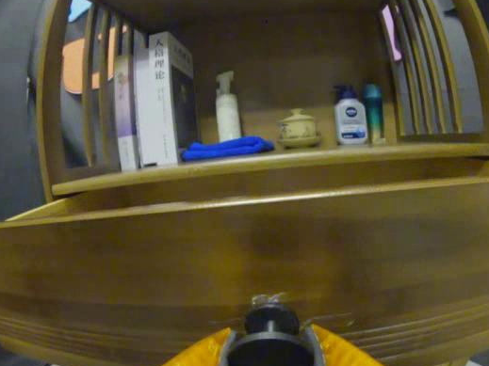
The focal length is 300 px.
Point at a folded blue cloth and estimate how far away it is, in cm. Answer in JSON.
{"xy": [227, 148], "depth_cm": 47.5}
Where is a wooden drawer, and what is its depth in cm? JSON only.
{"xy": [278, 253], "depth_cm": 11.8}
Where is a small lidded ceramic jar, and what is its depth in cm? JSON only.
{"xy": [298, 128], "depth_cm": 52.6}
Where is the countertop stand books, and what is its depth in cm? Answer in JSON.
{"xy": [160, 103], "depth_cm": 43.4}
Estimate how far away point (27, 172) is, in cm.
89.1
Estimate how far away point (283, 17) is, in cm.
53.2
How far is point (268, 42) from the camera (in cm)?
55.2
